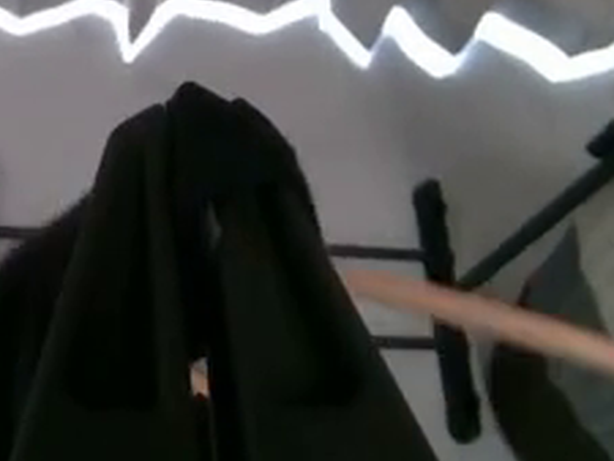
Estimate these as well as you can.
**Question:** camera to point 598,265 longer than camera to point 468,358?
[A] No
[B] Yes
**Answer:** [A] No

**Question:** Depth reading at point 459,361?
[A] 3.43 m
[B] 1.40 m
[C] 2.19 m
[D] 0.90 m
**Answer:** [B] 1.40 m

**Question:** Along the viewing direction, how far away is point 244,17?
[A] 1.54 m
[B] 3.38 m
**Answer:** [A] 1.54 m

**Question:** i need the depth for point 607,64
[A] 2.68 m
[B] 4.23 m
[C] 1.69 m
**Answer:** [C] 1.69 m

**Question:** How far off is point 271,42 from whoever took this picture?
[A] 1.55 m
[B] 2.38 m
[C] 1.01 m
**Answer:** [A] 1.55 m

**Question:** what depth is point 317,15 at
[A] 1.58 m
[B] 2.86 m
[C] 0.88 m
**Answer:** [A] 1.58 m

